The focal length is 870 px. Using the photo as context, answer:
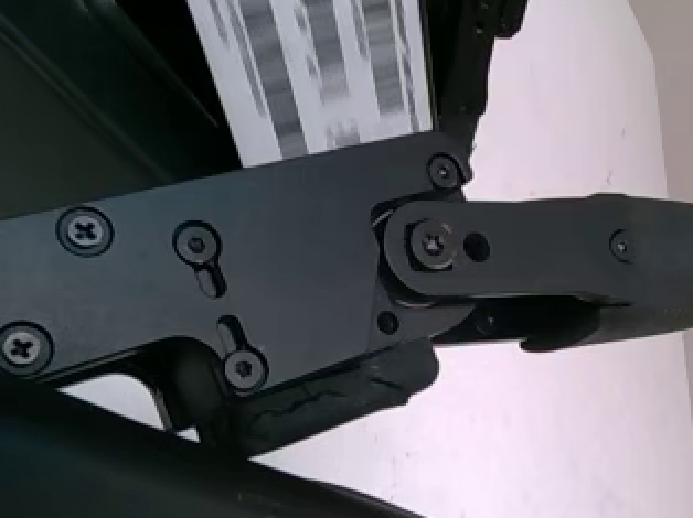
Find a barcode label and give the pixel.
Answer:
(312, 34)

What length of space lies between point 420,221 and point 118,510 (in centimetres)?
3.9

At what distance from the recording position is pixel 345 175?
0.274ft

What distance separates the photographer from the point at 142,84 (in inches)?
6.81

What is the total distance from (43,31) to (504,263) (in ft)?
0.344

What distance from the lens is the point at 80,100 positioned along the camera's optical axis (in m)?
0.164

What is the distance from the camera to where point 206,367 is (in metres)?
0.078

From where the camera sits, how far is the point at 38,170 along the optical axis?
0.177m

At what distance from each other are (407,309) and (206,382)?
0.065ft

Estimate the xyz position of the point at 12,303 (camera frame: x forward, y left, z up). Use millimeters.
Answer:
(71, 25, -4)

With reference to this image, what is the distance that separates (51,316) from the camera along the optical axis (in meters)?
0.072

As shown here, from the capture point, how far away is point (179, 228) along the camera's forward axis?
0.077 metres

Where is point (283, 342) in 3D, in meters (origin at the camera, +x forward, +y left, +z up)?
(0.078, 0.005, -0.007)

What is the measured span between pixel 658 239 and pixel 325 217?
4.0 centimetres

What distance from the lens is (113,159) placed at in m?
0.171
